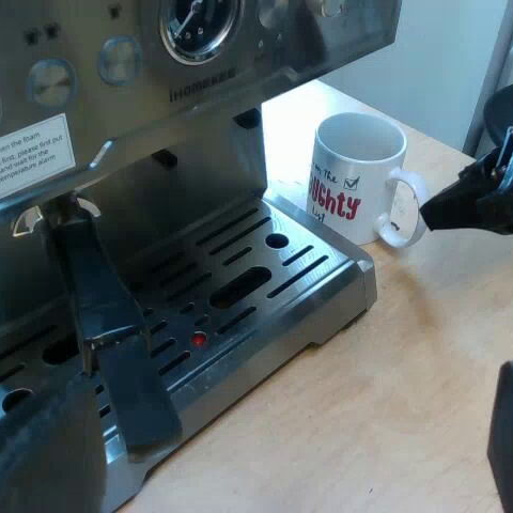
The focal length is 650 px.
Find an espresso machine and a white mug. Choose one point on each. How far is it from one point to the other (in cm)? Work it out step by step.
Espresso machine: at (143, 64), depth ≈ 26.2 cm
White mug: at (357, 176), depth ≈ 54.3 cm
Offset across the image ≈ 12.0 cm
Depth offset = 54.3 - 26.2 = 28.1 cm
Straight-line distance = √(offset across the image² + depth offset²) = √(12.0² + 28.1²) = 30.6 cm
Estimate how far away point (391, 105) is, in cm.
146.1
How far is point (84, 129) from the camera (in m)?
0.26
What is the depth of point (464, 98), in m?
1.34
